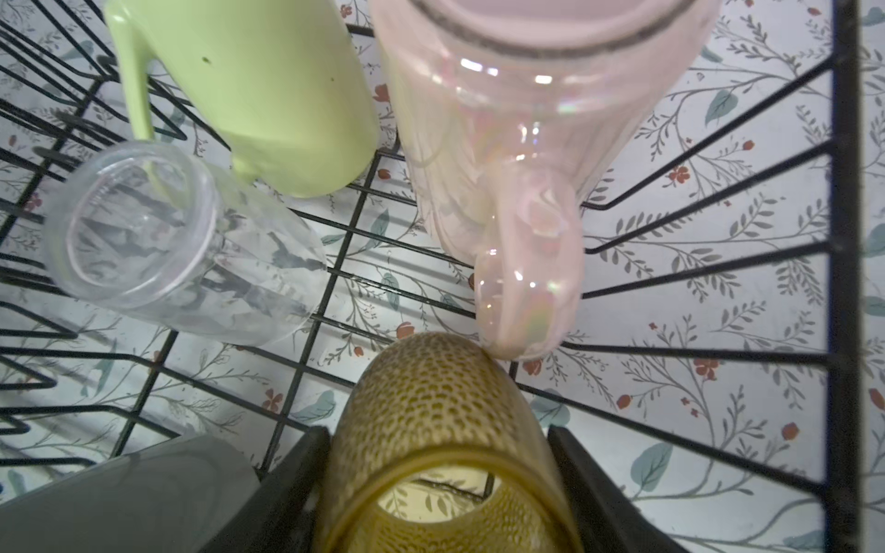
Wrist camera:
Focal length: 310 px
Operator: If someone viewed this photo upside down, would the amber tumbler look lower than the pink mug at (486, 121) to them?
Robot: No.
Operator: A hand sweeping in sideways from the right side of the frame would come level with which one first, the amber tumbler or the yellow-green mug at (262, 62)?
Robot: The amber tumbler.
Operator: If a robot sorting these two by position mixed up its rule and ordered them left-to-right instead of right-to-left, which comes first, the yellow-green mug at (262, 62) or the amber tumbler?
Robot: The yellow-green mug.
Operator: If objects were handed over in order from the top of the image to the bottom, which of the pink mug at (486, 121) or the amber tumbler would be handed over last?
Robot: The amber tumbler.
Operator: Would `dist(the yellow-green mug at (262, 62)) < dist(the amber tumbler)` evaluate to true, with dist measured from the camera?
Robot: No.
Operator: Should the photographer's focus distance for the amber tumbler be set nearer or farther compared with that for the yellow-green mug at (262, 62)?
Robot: Nearer.
